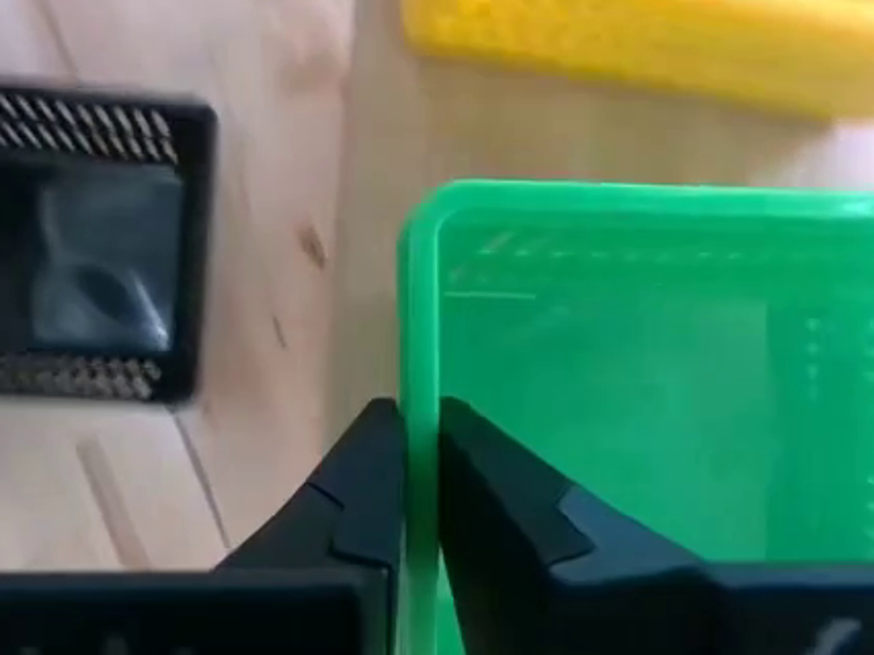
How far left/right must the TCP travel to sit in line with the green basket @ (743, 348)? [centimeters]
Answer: right by 10.1 cm
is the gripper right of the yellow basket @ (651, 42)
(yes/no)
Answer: no
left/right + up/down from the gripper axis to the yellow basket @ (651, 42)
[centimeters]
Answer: right by 10.2 cm and up by 6.8 cm
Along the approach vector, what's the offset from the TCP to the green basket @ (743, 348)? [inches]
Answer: 3.4 in
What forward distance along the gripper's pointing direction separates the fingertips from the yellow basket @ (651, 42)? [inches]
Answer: 7.6 in
